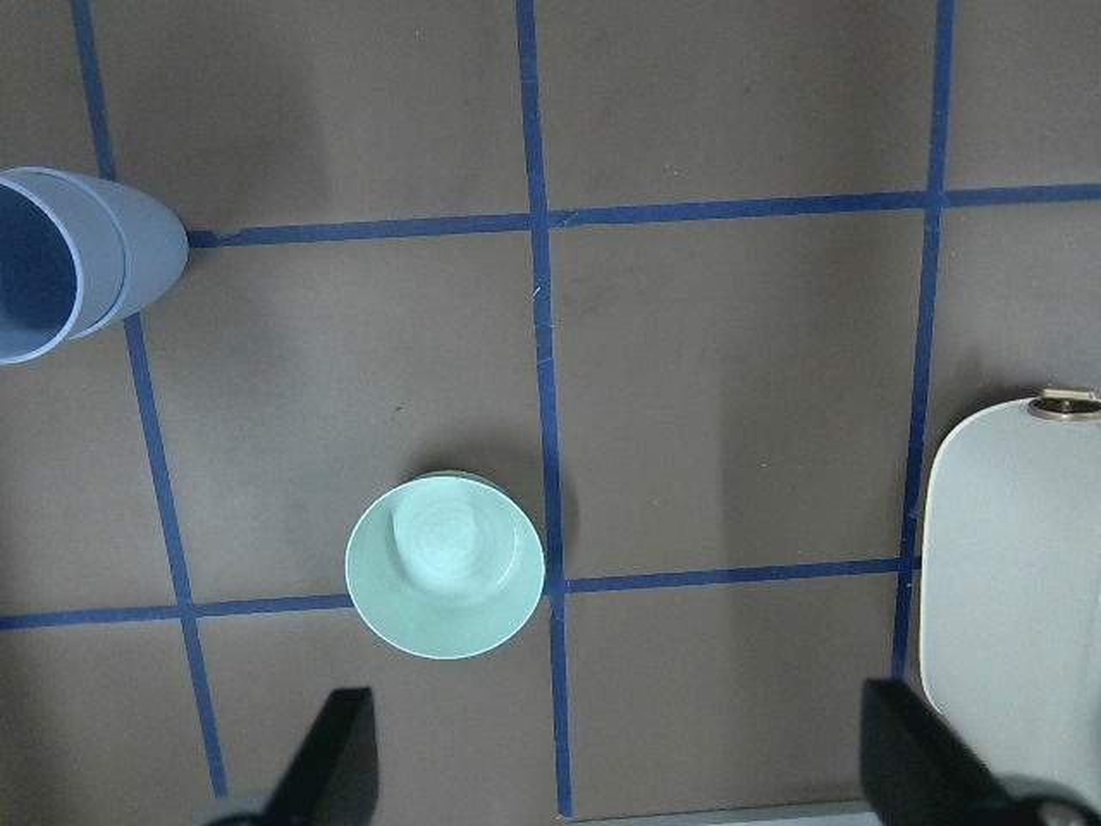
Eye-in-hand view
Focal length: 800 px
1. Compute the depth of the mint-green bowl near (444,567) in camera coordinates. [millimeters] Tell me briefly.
Relative to the camera, the mint-green bowl near (444,567) sits at a depth of 522 mm.
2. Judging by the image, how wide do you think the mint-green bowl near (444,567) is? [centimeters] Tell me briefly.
The real width of the mint-green bowl near (444,567) is roughly 11.7 cm.
